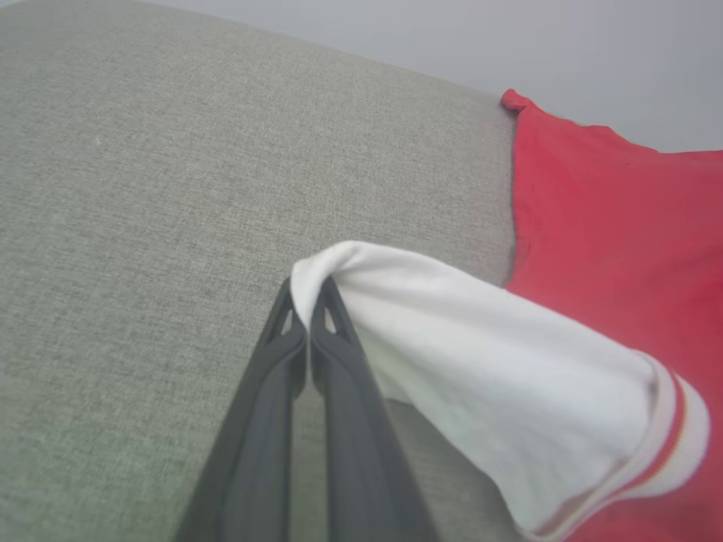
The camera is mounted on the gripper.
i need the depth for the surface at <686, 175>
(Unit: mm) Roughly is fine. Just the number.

299

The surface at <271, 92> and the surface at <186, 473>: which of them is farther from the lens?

surface at <271, 92>

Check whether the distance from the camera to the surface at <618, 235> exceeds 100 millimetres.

Yes.

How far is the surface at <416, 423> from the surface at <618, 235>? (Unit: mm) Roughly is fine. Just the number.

184

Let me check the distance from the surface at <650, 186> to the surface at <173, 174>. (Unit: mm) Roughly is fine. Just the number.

324

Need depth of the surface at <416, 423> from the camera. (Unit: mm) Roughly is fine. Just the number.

139

